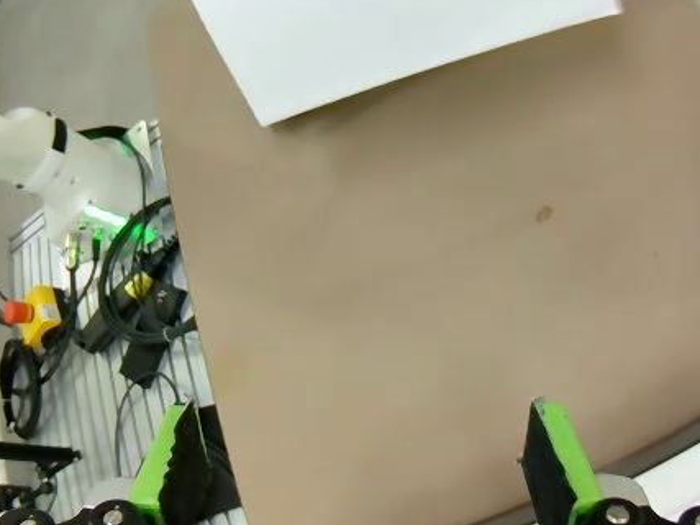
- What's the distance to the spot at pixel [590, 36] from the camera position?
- Looks like 49.8 cm.
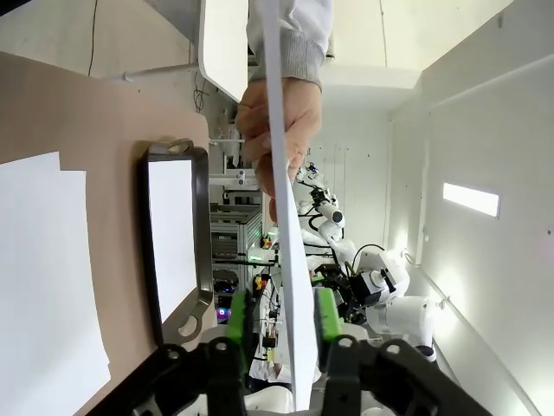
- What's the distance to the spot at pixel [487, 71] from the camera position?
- Looks like 213.0 cm.
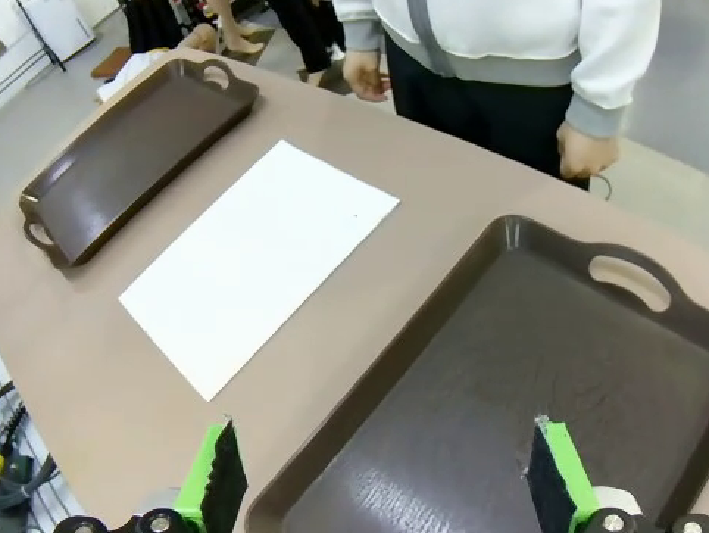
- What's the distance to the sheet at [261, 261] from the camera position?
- Looks like 58.9 cm.
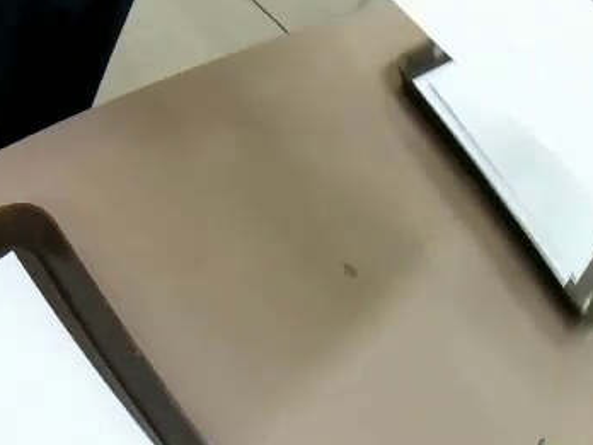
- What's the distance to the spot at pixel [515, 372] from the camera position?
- Looks like 59.0 cm.
